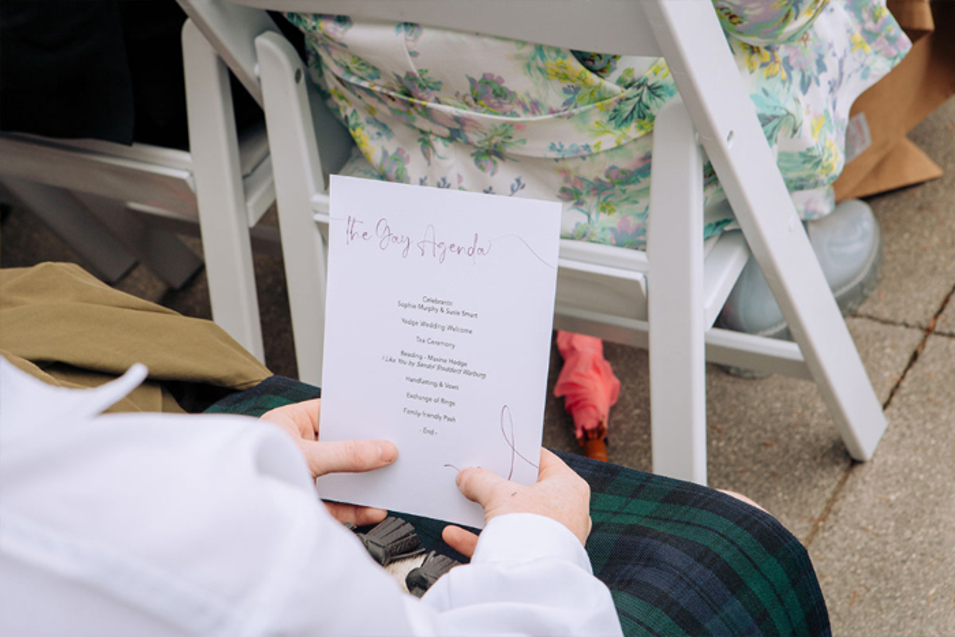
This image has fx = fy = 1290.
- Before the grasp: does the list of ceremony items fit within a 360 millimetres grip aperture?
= Yes.
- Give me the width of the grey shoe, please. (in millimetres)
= 111
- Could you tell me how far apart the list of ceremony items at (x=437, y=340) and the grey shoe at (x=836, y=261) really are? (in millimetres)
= 736
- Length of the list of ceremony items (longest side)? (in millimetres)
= 211
